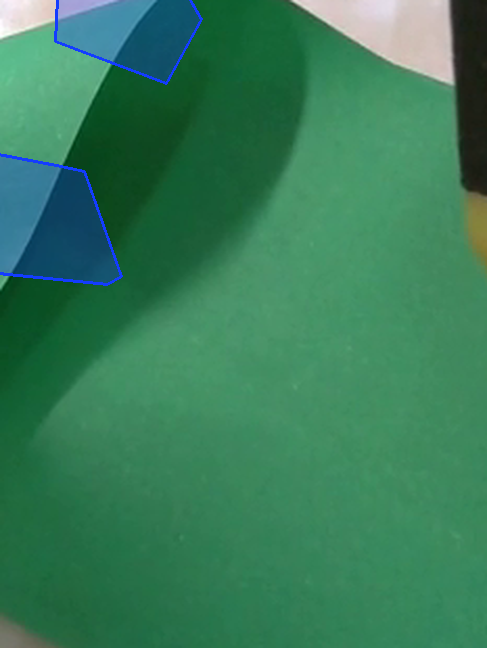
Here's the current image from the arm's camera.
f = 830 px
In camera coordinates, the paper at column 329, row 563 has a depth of 9.6 cm.
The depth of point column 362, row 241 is 11.3 cm.
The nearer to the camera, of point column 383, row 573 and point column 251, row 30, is point column 383, row 573.
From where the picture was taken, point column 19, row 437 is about 10.5 cm away.
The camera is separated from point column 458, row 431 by 10.2 cm.
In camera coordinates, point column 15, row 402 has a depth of 10.7 cm.
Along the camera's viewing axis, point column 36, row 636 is 9.6 cm out.
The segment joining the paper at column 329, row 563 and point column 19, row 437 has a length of 4.2 cm.
